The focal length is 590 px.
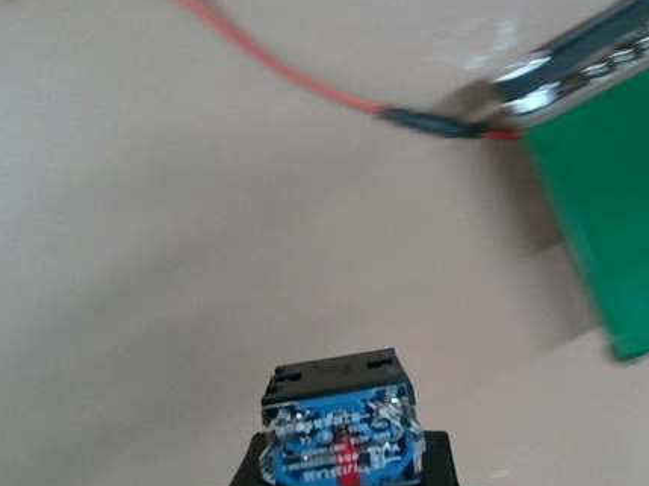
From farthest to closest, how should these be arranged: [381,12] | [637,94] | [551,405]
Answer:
[551,405] > [381,12] > [637,94]

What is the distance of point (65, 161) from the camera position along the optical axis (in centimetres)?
34.1

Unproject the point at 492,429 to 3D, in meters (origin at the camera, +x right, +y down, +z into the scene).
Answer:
(0.121, 0.134, 0.411)

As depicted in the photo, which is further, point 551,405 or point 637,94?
point 551,405

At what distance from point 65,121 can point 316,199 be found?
142mm

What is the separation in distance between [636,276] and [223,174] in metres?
0.235

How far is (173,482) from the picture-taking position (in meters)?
0.420

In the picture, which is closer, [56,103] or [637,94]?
[637,94]

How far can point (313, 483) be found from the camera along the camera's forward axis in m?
0.132

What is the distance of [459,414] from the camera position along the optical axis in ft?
1.331

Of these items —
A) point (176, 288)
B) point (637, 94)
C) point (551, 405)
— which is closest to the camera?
point (637, 94)

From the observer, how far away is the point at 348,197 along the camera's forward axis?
1.147 ft

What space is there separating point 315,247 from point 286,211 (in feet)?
0.094

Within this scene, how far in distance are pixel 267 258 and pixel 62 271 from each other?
12.0cm

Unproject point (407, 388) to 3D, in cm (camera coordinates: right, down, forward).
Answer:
(2.0, 3.5, 13.9)

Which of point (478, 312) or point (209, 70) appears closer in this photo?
point (209, 70)

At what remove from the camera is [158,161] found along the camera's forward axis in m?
0.341

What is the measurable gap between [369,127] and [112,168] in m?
0.146

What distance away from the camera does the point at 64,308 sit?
373 mm

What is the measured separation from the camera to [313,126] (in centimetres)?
33.4

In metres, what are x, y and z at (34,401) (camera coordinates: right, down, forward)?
(-0.185, 0.102, 0.396)

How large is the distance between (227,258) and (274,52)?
0.124m

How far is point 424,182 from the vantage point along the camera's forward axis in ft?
1.137
